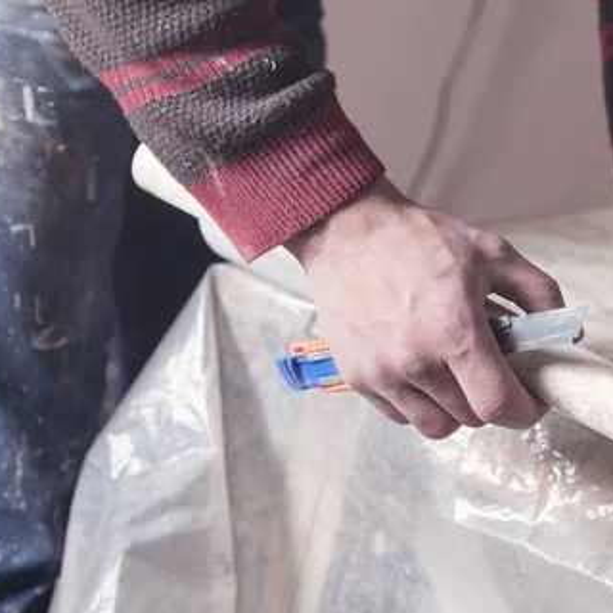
In the actual world, the knit cuff at 288,181 is how far from the spot at pixel 25,338 in mm?
324
Of the spot at pixel 236,324 and the knit cuff at 288,181, which sits deeper in the scene?
spot at pixel 236,324
Is the spot at pixel 202,410 less than 500 mm from the camera? Reply YES or NO.
NO
Estimate the distance from the camera to the spot at pixel 25,338. [mm]
1059
How far is the spot at pixel 612,587 from me, looking through this camera in mm?
887
